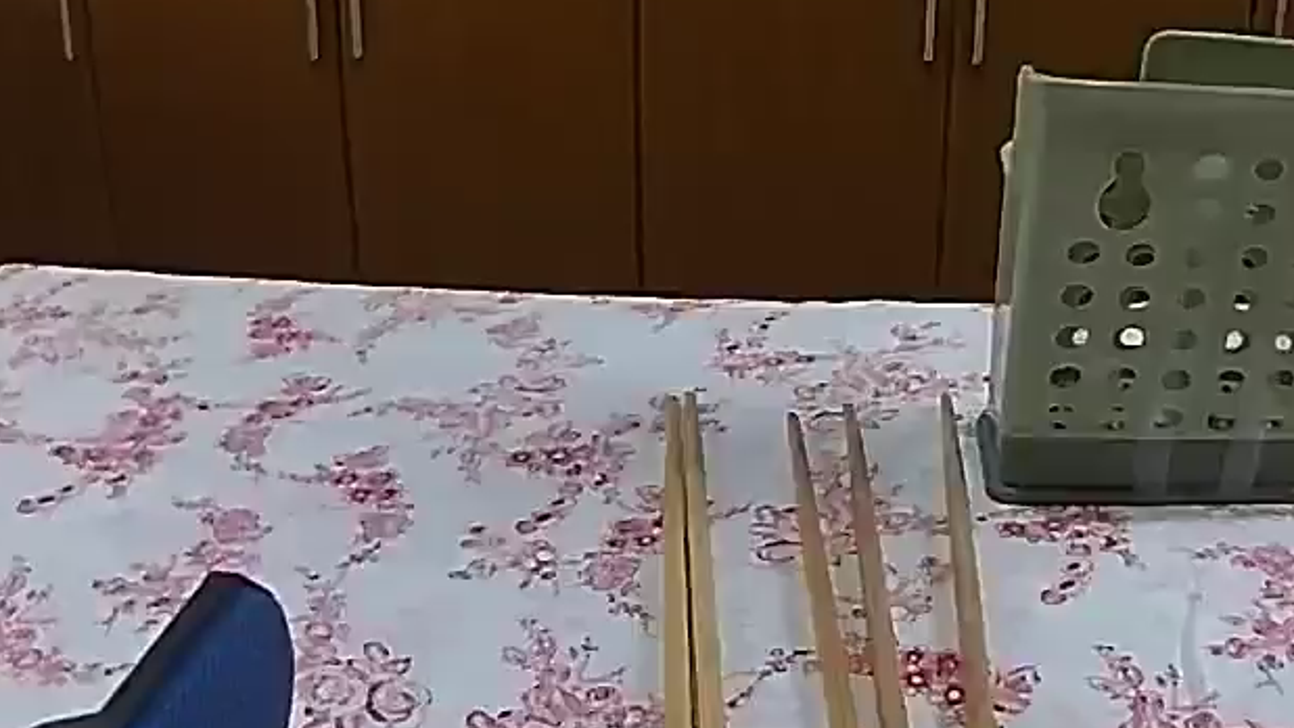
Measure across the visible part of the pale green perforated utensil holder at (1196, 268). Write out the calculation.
Real size ≈ 15.4 cm
Edge pixels: (1189, 502), (1235, 34)
Apparent size = sqrt((1235 - 1189)^2 + (502 - 34)^2) = 470 px
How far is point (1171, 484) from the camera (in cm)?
40.3
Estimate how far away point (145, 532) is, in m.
0.354
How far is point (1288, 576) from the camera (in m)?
0.363
